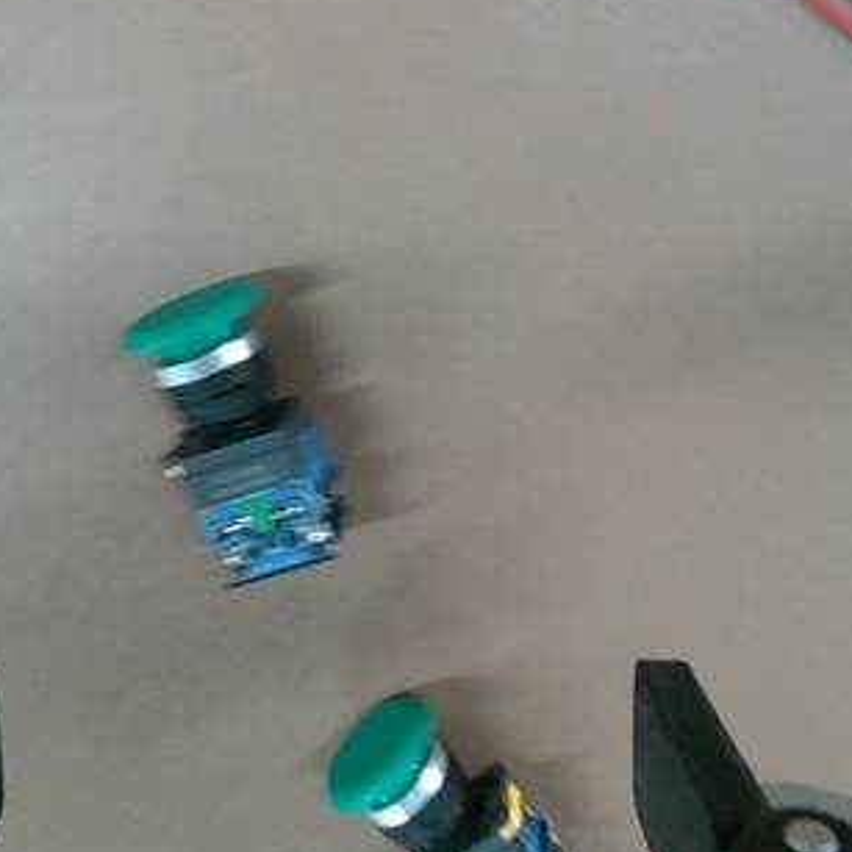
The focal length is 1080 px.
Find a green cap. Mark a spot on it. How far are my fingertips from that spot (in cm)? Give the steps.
Where the fingertips would meet: at (324, 687), depth ~ 16.4 cm
Green cap: at (387, 753), depth ~ 30.9 cm
Ahead = object depth - fingertip depth = 30.9 - 16.4 = 14.5 cm
Right of the fingertips ~ 0.9 cm
Down from the fingertips ~ 7.4 cm
Straight-line distance = sqrt(ahead**2 + right**2 + down**2) = sqrt(14.5**2 + 0.9**2 + 7.4**2) = 16.3 cm
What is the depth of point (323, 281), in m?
0.305
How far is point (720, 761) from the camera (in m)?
0.120
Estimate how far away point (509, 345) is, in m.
0.302
